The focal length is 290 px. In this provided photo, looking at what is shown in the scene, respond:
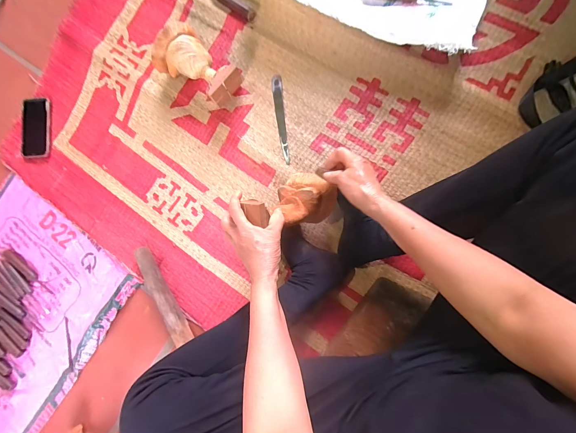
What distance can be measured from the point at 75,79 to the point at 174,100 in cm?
26.9

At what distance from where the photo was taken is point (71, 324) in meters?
0.693

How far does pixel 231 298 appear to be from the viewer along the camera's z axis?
647mm

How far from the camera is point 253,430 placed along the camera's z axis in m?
0.316

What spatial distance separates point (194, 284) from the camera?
0.659 meters

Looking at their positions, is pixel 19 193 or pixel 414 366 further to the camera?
pixel 19 193

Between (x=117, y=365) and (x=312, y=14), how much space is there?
0.901 meters

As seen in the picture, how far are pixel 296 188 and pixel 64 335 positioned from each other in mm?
679

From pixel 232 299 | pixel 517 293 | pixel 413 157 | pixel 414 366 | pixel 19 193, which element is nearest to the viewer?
pixel 517 293

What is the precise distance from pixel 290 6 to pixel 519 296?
645 mm

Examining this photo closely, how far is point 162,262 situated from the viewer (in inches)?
26.28

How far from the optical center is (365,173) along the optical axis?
445mm

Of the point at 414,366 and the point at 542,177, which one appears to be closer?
the point at 542,177

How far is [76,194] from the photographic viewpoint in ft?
2.266

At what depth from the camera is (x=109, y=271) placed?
675 mm

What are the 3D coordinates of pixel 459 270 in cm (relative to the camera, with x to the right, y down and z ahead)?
(19.9, 6.2, 33.7)

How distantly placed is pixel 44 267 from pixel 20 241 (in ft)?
0.338

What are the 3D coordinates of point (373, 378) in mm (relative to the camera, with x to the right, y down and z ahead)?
(117, 223, 397)

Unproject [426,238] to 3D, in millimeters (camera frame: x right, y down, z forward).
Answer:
(177, 28, 371)

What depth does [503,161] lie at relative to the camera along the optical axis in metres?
0.352

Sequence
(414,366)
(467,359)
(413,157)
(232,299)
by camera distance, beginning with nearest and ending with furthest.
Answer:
(467,359)
(414,366)
(413,157)
(232,299)

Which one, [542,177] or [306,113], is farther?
[306,113]

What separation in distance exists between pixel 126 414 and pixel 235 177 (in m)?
0.454
